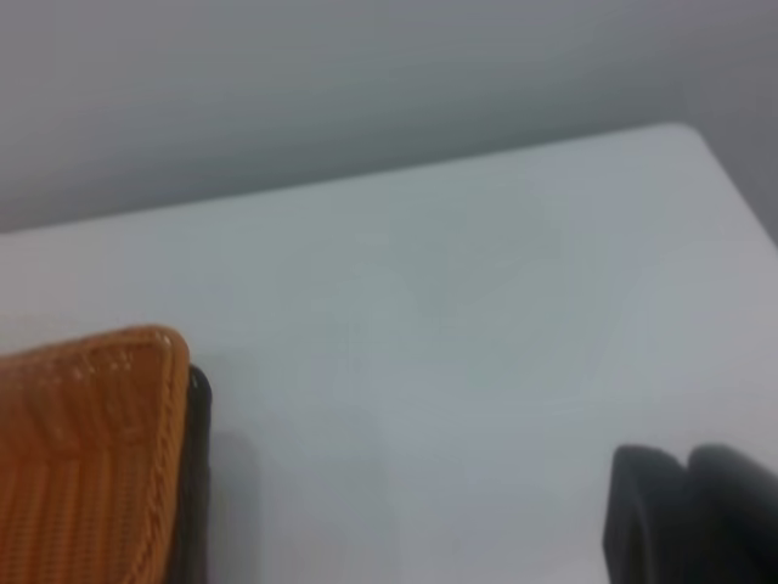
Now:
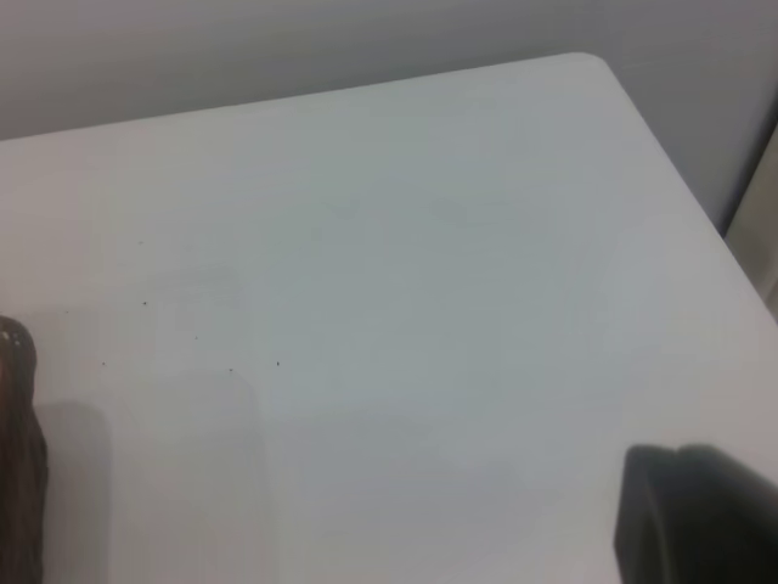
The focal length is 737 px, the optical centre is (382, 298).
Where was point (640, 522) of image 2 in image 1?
on the gripper
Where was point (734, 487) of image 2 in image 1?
on the gripper
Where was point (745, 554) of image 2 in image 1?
on the gripper
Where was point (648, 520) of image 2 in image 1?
on the gripper
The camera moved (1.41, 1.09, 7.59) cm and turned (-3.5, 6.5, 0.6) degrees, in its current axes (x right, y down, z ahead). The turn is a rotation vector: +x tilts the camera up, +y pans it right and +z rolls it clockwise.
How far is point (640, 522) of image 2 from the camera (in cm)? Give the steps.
In image 1: it moves with the camera, so can't triangulate
Depth: about 11.4 cm
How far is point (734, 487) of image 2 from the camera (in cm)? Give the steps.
In image 1: it moves with the camera, so can't triangulate
Depth: about 10.7 cm
